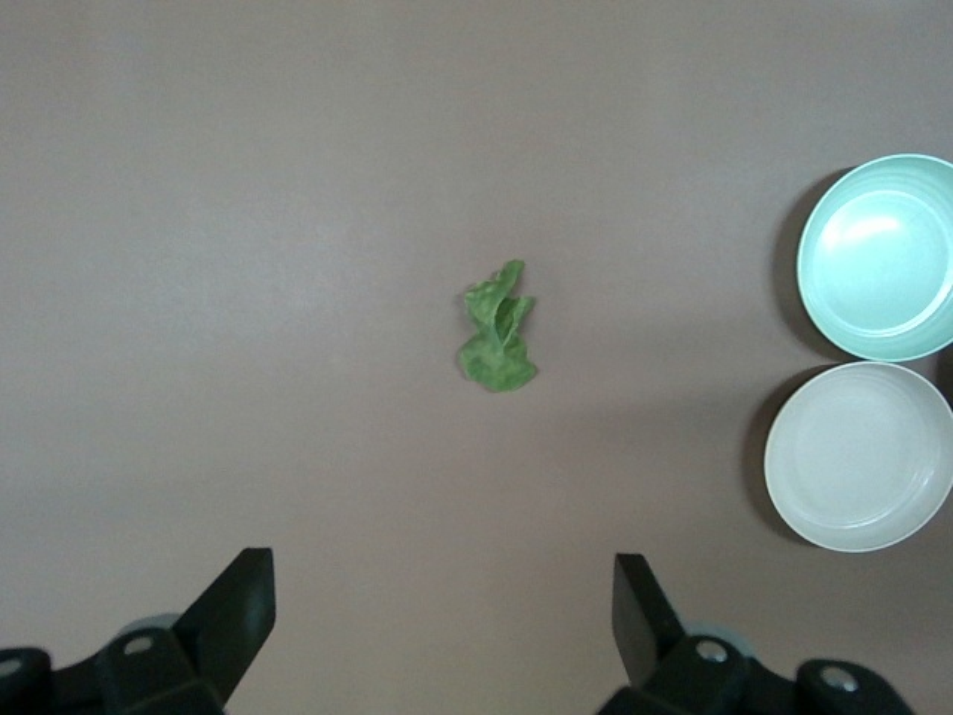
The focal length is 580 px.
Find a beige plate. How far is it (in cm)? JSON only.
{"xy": [859, 458], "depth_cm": 59.4}
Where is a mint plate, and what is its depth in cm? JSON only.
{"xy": [879, 256], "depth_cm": 57.0}
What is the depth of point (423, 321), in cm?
57.8
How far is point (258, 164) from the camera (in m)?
0.556
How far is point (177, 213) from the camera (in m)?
0.560
